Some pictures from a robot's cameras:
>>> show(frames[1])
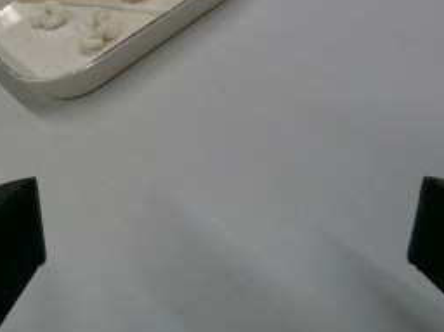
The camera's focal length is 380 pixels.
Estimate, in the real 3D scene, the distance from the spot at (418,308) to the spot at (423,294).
0.5 cm
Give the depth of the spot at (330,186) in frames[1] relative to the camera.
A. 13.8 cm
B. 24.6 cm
A.
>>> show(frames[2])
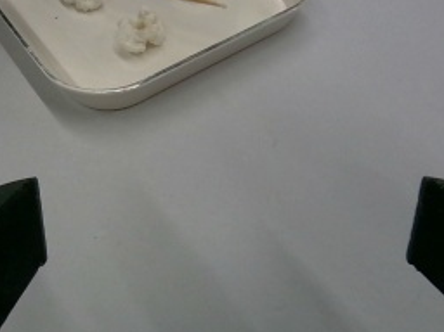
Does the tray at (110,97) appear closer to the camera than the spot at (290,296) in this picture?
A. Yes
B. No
B.
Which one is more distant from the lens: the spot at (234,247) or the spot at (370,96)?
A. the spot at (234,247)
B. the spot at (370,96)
B.
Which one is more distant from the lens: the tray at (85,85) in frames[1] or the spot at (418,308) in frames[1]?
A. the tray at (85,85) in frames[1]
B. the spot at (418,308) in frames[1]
A.
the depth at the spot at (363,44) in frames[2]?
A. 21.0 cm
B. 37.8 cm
A.
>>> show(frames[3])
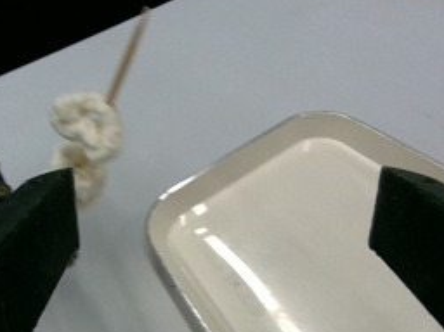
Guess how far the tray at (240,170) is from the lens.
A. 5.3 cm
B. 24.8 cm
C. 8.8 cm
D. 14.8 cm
B.
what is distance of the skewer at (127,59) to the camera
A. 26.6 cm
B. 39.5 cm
B.
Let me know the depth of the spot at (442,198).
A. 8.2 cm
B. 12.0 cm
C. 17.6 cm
A.
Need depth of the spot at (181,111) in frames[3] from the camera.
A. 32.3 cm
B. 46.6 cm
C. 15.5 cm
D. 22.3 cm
A.
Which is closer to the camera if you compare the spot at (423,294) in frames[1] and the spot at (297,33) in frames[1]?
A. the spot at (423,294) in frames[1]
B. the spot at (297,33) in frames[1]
A.
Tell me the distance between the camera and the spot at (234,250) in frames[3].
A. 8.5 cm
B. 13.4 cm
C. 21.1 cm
C.
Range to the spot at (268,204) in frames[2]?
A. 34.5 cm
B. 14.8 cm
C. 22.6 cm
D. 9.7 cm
B.
